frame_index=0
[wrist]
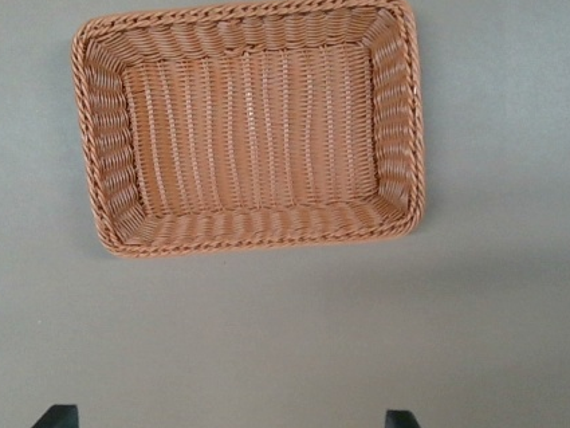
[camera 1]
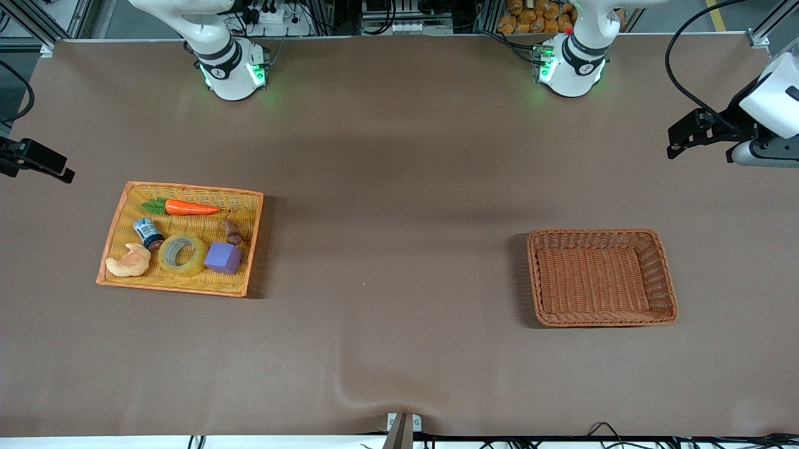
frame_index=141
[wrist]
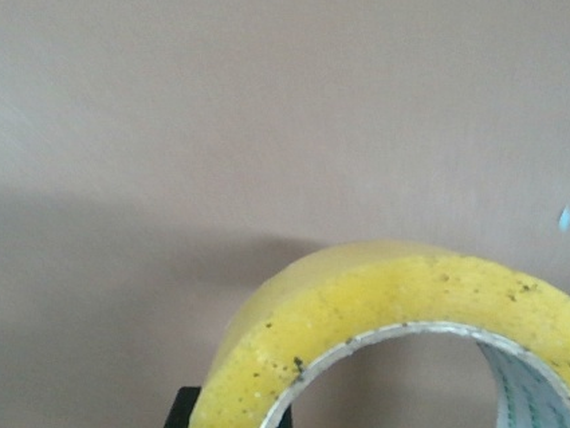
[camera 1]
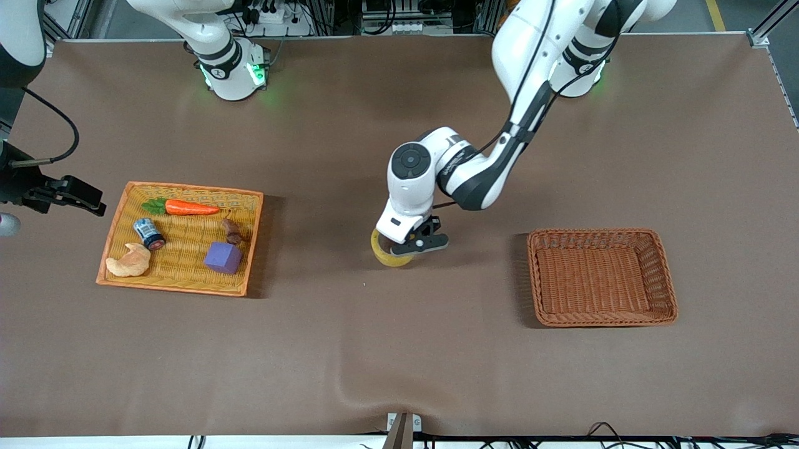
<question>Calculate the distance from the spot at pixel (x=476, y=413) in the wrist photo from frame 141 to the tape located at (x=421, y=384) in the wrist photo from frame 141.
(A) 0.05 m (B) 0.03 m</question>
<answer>(B) 0.03 m</answer>
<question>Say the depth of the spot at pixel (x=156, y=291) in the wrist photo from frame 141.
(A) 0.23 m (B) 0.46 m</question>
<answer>(A) 0.23 m</answer>
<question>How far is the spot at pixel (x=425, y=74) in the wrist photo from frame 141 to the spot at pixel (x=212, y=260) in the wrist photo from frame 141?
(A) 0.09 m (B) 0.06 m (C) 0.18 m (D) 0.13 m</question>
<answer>(D) 0.13 m</answer>
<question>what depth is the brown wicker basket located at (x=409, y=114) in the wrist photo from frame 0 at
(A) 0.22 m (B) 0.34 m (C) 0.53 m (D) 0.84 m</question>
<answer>(C) 0.53 m</answer>
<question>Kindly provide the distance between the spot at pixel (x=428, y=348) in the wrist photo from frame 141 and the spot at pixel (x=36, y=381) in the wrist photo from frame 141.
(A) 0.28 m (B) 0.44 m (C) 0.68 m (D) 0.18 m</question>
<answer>(D) 0.18 m</answer>
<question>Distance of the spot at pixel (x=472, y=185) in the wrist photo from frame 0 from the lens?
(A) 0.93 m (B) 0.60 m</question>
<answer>(B) 0.60 m</answer>
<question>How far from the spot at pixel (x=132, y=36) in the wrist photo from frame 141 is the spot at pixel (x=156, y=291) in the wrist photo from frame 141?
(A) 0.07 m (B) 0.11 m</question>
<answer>(B) 0.11 m</answer>
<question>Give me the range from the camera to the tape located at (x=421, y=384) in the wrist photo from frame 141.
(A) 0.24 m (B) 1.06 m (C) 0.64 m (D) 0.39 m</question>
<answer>(A) 0.24 m</answer>
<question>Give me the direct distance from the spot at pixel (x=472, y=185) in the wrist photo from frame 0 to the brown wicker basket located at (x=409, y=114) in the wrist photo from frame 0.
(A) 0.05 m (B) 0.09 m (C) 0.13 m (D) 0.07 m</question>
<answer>(C) 0.13 m</answer>
